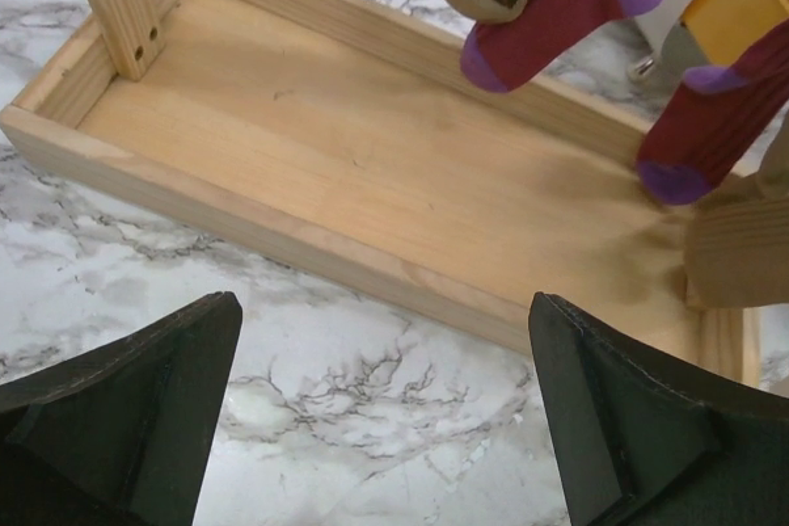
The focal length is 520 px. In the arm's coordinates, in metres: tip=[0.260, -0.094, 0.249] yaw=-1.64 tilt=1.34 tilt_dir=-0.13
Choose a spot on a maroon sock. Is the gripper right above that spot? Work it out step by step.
Maroon sock: pixel (721, 106)
Spot straight below the gripper: (315, 415)
Gap right in the image ≈ 0.266 m
Gap up in the image ≈ 0.201 m
Image right, in the arm's axes = (cos(yaw), sin(yaw)) = (cos(-1.64), sin(-1.64)) = (-0.069, -0.998)
Image up, in the arm's axes = (-sin(yaw), cos(yaw)) = (0.998, -0.069)
Move = gap right × image right + gap up × image up = 0.266 × (-0.069, -0.998) + 0.201 × (0.998, -0.069) = (0.182, -0.279) m
New position = tip + move = (0.260, -0.094) + (0.182, -0.279) = (0.442, -0.373) m
Length of the move = √(0.182² + (-0.279)²) = 0.333 m
Lined up (within 0.02 m)? 0.333 ≥ 0.02, so no
